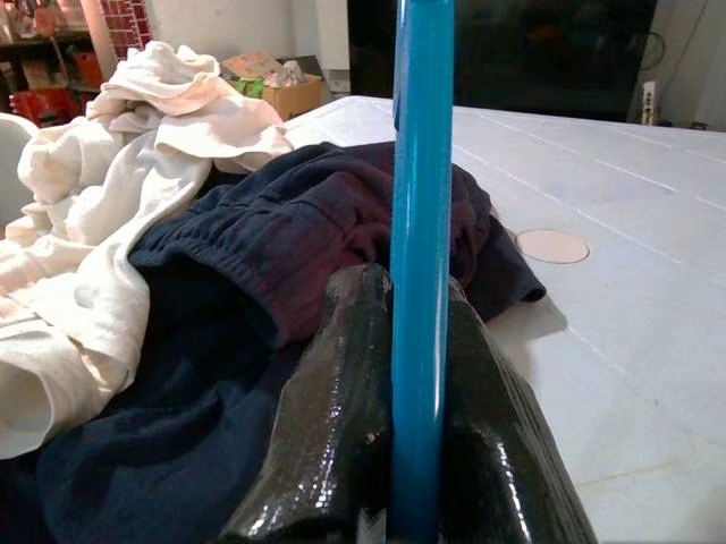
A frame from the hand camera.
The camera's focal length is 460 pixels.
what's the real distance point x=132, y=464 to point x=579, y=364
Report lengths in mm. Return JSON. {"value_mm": 186}
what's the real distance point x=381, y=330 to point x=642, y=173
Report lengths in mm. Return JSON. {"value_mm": 443}
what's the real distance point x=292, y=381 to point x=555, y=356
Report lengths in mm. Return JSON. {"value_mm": 184}
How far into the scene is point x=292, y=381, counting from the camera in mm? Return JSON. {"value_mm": 65}
